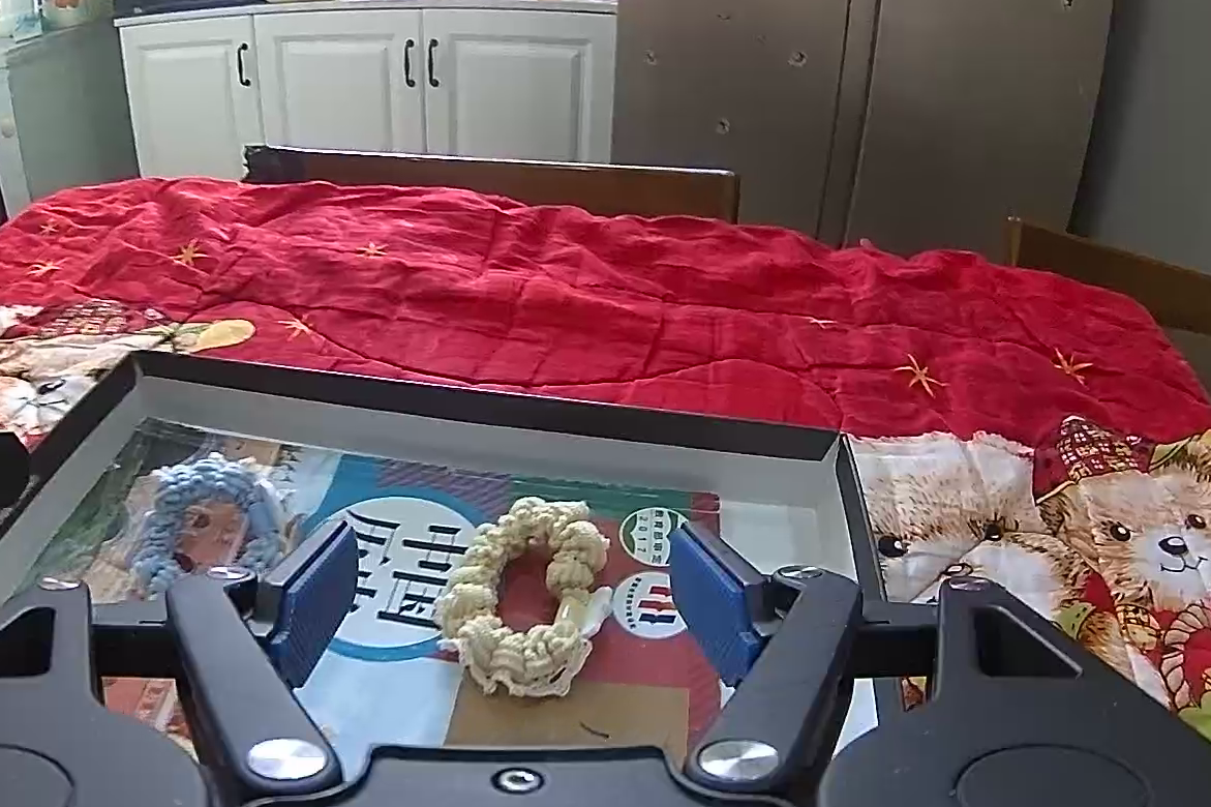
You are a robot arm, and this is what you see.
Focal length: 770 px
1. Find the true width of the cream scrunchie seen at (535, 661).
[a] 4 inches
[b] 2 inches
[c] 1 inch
[b] 2 inches
